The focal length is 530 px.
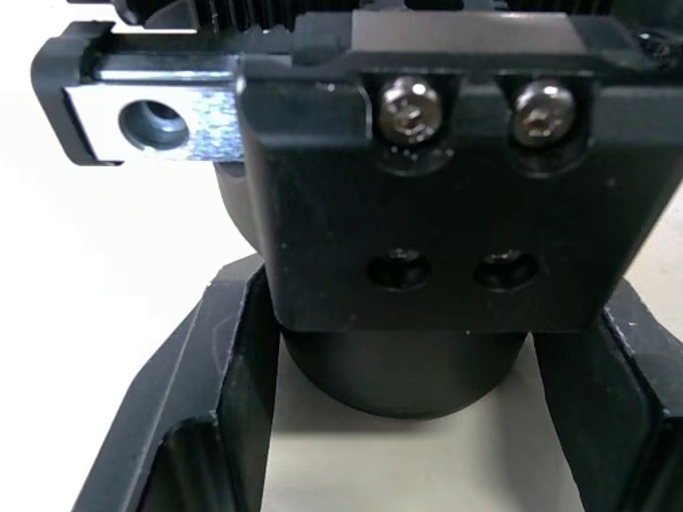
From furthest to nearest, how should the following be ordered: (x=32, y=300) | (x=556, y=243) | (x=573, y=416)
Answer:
(x=32, y=300), (x=573, y=416), (x=556, y=243)

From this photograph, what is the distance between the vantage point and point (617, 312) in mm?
65

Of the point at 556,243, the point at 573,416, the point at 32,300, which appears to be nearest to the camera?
the point at 556,243

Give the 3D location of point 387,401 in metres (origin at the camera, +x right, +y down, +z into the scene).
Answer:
(0.007, 0.023, 0.084)

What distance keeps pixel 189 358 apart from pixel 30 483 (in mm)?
42

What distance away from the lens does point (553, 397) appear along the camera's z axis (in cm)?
7.7

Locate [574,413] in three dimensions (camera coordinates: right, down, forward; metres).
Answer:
(0.032, 0.021, 0.071)

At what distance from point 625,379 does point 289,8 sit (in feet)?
0.191

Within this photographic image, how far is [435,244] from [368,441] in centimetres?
4.9

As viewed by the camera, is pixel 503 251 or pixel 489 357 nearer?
pixel 503 251

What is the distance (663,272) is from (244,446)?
0.089 meters

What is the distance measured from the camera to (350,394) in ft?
0.283

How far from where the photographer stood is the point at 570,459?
0.234ft

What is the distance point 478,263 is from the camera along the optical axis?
0.052 meters

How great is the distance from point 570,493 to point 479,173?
0.200 feet

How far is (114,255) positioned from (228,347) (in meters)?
0.058

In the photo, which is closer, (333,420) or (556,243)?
(556,243)

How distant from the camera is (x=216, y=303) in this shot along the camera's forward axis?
69 millimetres

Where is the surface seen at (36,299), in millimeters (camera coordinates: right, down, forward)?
(-59, 8, 104)

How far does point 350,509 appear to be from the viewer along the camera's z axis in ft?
0.263

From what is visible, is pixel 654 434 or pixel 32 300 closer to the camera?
pixel 654 434

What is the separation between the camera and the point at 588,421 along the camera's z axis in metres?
0.068

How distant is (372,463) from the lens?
85 mm
